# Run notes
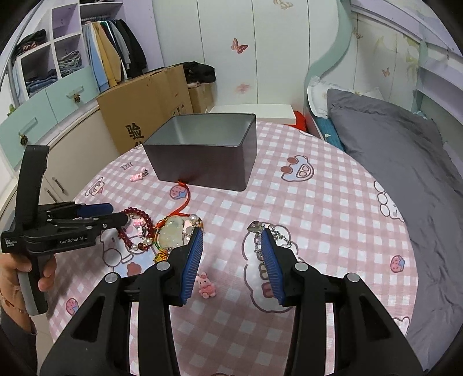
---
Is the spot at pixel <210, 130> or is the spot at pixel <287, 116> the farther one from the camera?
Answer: I'd go with the spot at pixel <287, 116>.
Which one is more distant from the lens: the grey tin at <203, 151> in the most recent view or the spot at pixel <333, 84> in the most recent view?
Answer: Probably the spot at pixel <333, 84> in the most recent view.
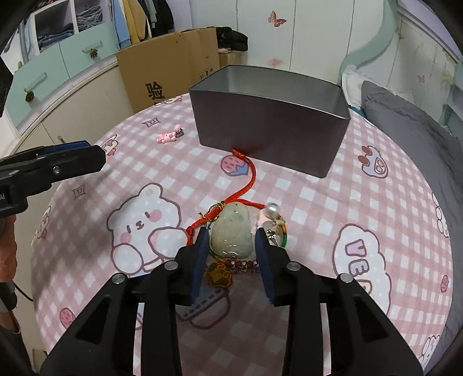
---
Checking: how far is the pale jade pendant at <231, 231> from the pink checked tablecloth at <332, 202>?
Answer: It's about 3.7 in.
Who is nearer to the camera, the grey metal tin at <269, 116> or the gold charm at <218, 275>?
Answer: It's the gold charm.
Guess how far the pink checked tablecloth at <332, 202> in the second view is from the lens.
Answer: 5.5 in.
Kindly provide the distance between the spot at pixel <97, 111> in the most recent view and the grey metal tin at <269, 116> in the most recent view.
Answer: That's roughly 36.7 in.
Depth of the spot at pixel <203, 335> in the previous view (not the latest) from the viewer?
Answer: It's 4.5 in away.
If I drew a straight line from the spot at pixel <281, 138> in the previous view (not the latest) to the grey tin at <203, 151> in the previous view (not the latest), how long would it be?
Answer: About 6.8 in.
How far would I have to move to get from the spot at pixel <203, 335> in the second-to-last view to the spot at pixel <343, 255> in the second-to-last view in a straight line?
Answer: Close to 6.1 in.
